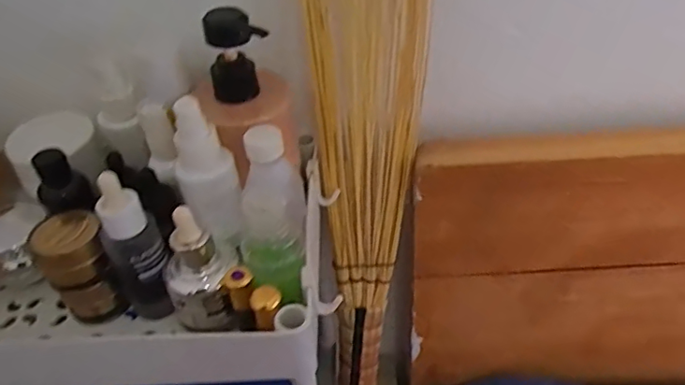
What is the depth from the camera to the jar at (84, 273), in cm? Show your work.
Opposite edges: (59, 213), (96, 322)
Physical size across the view ≈ 7.7 cm
Apparent size = √((96 − 59)² + (322 − 213)²) = 115 px
Focal length ≈ 570 px
Distance from the camera = focal length × physical size ÷ apparent size = 570 × 7.7 ÷ 115 = 38.2 cm
